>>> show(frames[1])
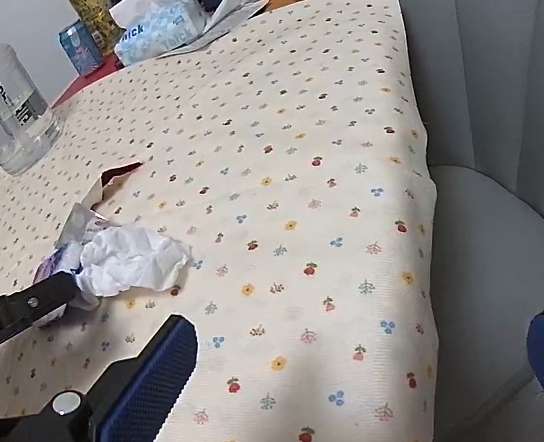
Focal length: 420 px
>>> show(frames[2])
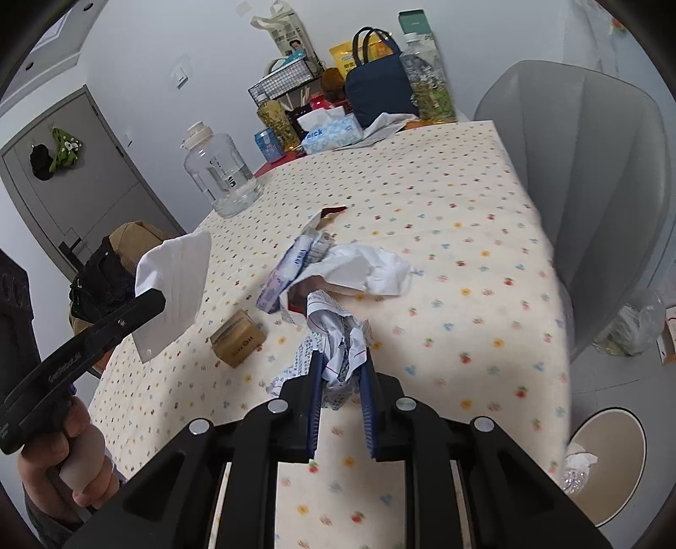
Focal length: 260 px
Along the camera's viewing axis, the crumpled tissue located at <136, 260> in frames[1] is 251 mm out.
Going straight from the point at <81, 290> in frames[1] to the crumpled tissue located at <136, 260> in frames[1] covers 55 mm.
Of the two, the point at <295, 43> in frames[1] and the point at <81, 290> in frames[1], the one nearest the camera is the point at <81, 290> in frames[1].
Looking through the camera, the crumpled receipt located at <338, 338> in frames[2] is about 116 mm away.
